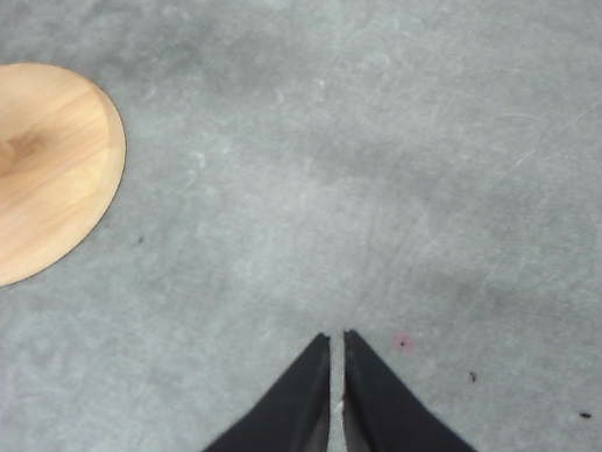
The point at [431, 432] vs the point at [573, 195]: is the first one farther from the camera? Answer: No.
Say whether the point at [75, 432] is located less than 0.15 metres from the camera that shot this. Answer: No.
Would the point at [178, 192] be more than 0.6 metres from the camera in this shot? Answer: No.
